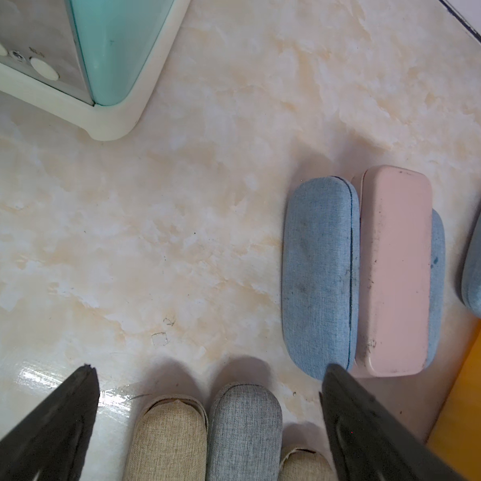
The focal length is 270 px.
can u tell if the pink case at pixel <393, 189> is left or right of gripper
a. left b. right
b
I'd like to know the vertical offset, gripper frame, from my fingers' line to the pink case at pixel <393, 189>.
0.8 inches up
Along the gripper's pointing direction, would the pink case at pixel <393, 189> lie beyond a 3 inches advance?
a. No b. Yes
b
